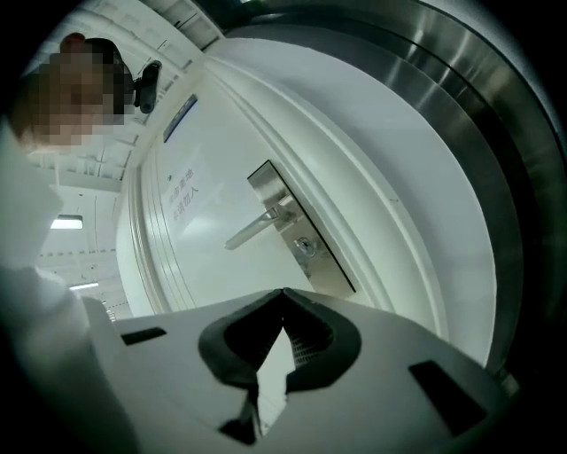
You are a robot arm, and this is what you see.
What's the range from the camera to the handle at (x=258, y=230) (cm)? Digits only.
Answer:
23.0
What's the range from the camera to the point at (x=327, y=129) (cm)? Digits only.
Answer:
19.3
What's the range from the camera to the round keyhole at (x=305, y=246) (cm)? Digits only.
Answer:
25.3
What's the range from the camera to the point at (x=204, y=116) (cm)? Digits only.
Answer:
40.0
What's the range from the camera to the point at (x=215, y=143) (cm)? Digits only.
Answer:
36.1
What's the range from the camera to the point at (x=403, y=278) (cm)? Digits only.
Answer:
15.6
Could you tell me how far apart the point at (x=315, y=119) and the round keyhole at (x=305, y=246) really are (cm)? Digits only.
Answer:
23.8
